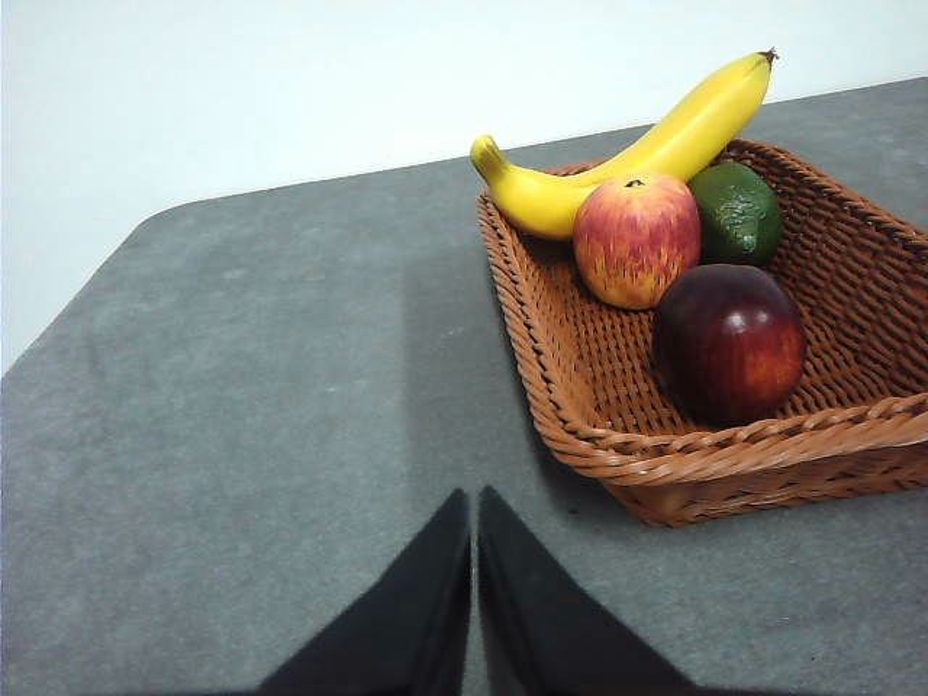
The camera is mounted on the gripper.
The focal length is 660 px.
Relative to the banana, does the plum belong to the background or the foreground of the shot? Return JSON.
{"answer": "the foreground"}
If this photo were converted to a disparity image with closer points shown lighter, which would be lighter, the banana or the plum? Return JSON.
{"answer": "the plum"}
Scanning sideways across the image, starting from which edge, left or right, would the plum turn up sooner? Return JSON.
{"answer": "right"}
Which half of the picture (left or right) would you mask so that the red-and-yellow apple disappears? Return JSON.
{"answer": "right"}
